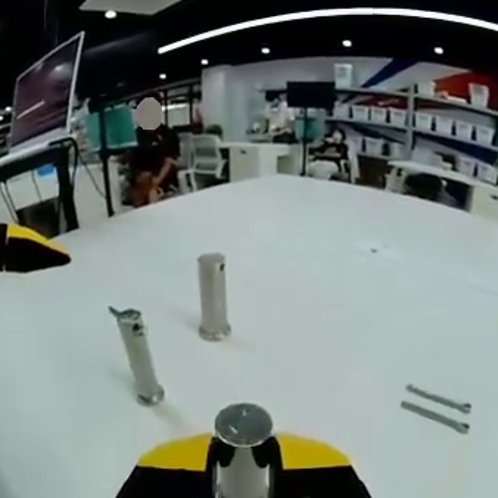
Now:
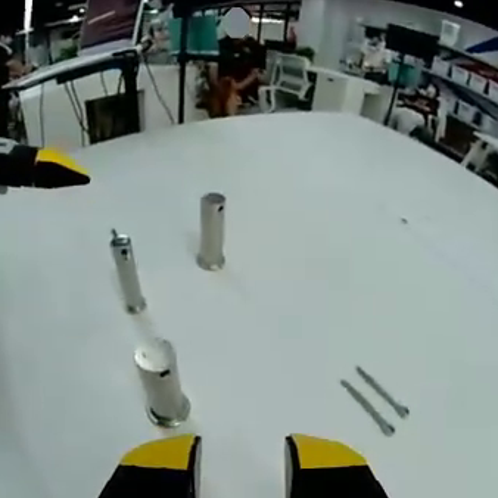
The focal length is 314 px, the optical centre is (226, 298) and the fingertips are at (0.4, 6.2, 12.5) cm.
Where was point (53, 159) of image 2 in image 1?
[26, 236]
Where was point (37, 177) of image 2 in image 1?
[8, 259]
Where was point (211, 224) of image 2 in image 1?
[213, 287]
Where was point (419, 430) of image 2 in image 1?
[486, 419]
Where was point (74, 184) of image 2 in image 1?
[52, 266]
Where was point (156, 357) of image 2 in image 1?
[250, 426]
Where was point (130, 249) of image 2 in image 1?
[141, 324]
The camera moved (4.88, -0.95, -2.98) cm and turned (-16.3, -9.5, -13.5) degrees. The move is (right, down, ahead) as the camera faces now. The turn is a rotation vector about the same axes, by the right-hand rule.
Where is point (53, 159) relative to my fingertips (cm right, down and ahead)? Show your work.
Same point in image 1: (26, 236)
Lens distortion: too large to triangulate
Depth by eye ~ 18.8 cm
Right of the camera ~ -12.7 cm
Down from the camera ~ -10.2 cm
From the fingertips = (right, down, depth) - fingertips = (-12.7, -10.2, 18.8) - (0.4, 6.2, 12.5) = (-13.1, -16.4, 6.3) cm
Would closing now pinch that exact spot? no
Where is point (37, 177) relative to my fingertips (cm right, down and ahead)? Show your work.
Same point in image 1: (8, 259)
Lens distortion: too large to triangulate
Depth by eye ~ 18.7 cm
Right of the camera ~ -13.9 cm
Down from the camera ~ -8.9 cm
From the fingertips = (right, down, depth) - fingertips = (-13.9, -8.9, 18.7) - (0.4, 6.2, 12.5) = (-14.3, -15.1, 6.2) cm
Would closing now pinch that exact spot? no
